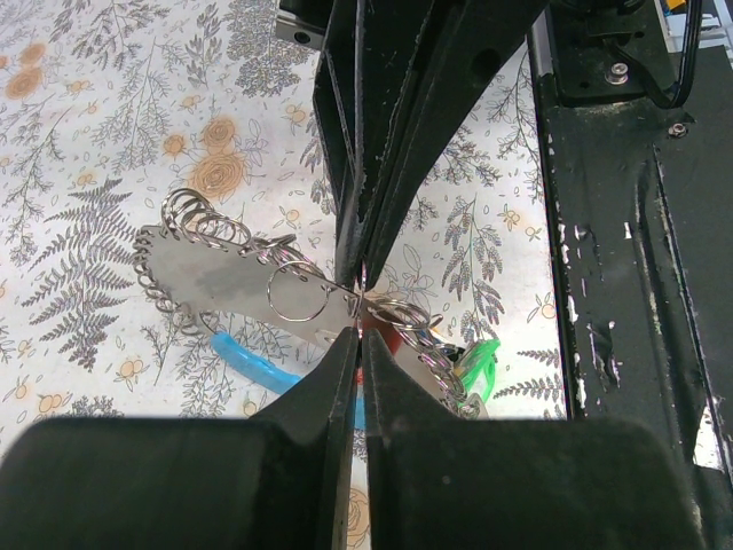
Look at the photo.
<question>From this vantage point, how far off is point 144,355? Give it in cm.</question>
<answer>About 29.0cm from the camera.</answer>
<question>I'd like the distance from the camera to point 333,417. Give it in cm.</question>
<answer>Estimated at 7.7cm.</answer>
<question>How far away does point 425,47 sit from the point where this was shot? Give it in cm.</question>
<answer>I'd estimate 11.3cm.</answer>
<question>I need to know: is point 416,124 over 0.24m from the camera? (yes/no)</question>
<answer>No</answer>
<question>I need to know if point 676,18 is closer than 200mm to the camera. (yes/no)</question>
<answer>No</answer>
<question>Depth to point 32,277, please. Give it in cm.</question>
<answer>Close to 33.3cm.</answer>
